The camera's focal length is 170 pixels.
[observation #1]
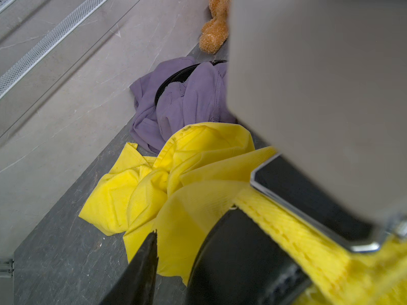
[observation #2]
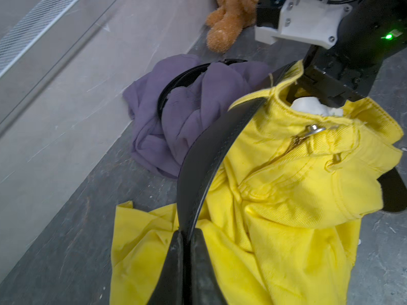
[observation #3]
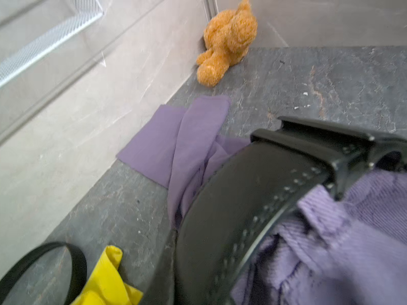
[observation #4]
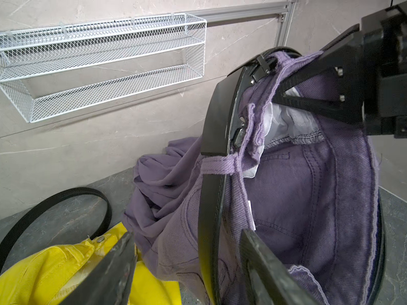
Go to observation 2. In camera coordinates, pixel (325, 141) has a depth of 17.5 centimeters.
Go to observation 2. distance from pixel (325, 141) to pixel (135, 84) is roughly 47.1 centimeters
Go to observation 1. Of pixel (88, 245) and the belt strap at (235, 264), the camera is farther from pixel (88, 245).
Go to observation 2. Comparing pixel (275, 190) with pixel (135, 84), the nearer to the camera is pixel (275, 190).
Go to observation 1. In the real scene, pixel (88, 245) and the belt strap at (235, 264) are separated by 50.4 centimeters, point to point.
